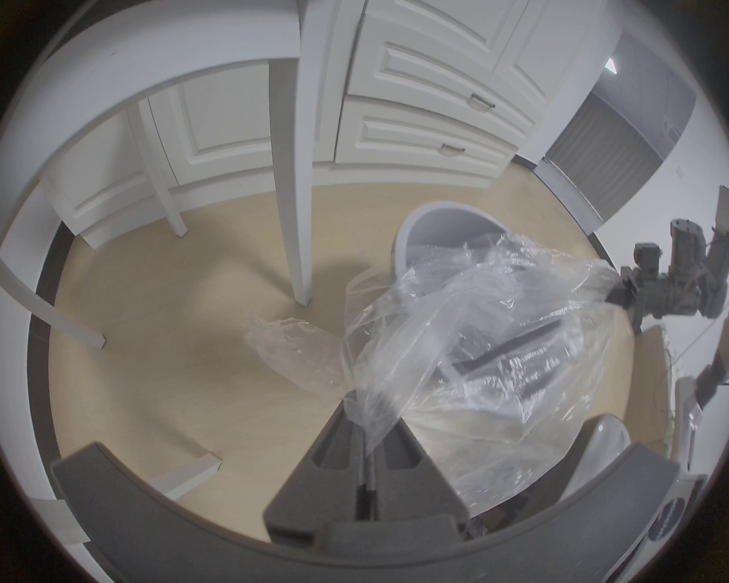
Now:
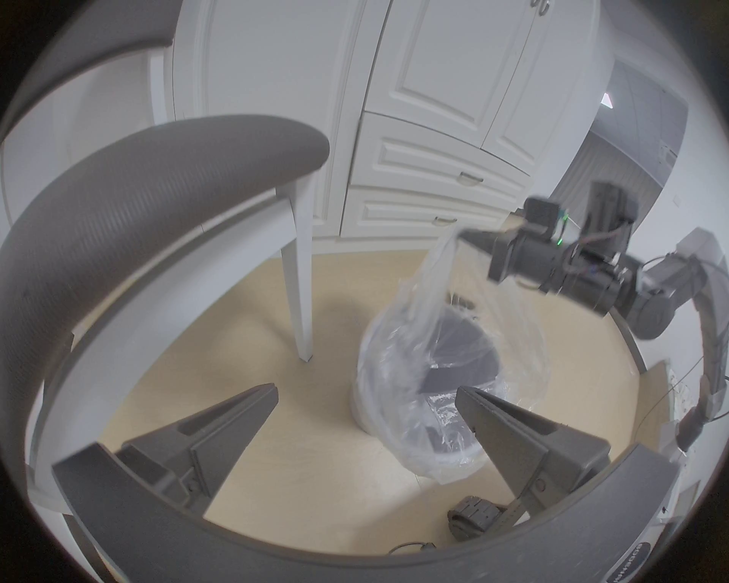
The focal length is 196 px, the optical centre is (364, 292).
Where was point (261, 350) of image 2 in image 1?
[249, 297]
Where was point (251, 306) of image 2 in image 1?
[234, 248]
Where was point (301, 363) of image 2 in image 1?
[298, 307]
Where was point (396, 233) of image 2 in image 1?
[399, 160]
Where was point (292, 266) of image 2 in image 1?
[288, 119]
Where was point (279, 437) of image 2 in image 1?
[282, 403]
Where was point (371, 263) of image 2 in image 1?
[372, 195]
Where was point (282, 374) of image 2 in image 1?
[277, 324]
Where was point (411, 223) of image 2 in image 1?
[416, 149]
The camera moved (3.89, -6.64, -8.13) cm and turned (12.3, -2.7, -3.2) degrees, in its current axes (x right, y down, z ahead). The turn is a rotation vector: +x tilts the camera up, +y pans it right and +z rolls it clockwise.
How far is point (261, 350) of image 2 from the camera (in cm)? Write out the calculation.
Same point in image 1: (249, 297)
Lens distortion: too large to triangulate
Depth ≈ 42.8 cm
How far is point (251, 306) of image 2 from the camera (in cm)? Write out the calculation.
Same point in image 1: (234, 248)
Lens distortion: too large to triangulate
Depth ≈ 49.2 cm
